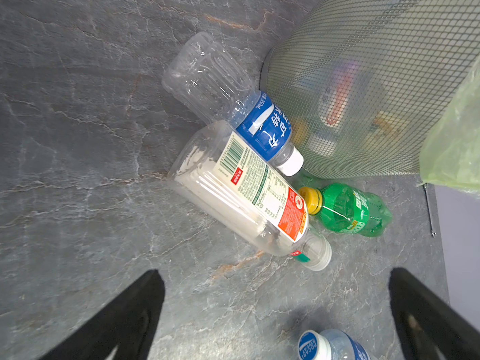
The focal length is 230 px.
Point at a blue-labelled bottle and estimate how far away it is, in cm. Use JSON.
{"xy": [207, 81], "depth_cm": 19.3}
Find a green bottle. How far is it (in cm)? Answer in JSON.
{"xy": [351, 211], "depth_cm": 29.0}
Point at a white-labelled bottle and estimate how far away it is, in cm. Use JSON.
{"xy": [220, 174], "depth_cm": 16.9}
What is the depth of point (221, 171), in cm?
17.0
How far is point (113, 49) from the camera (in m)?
0.205
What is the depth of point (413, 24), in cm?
15.3
